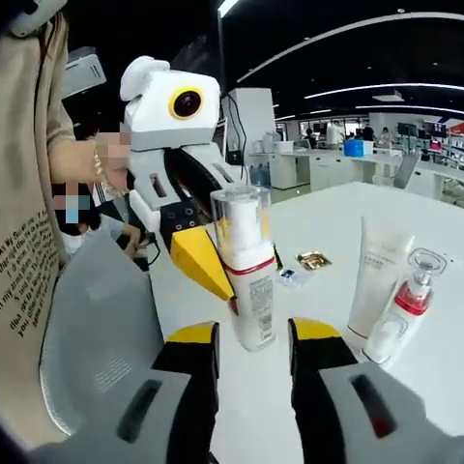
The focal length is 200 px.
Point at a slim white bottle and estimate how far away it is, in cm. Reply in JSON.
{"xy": [240, 208], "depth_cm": 9.8}
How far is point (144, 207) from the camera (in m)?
0.117
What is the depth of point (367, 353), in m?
0.142
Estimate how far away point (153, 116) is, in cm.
11.5
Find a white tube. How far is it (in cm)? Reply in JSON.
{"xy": [386, 246], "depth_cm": 16.6}
